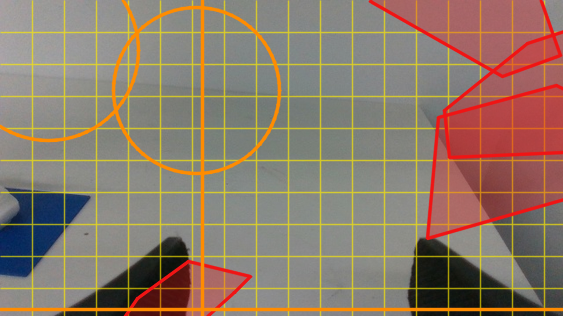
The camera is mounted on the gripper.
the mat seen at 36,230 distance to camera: 35.1 cm
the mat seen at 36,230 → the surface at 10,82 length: 38.3 cm
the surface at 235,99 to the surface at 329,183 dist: 24.7 cm
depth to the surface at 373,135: 55.1 cm
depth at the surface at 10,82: 61.9 cm
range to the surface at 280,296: 30.8 cm
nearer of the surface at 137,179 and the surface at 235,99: The surface at 137,179
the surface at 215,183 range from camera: 42.8 cm
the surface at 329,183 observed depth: 44.5 cm
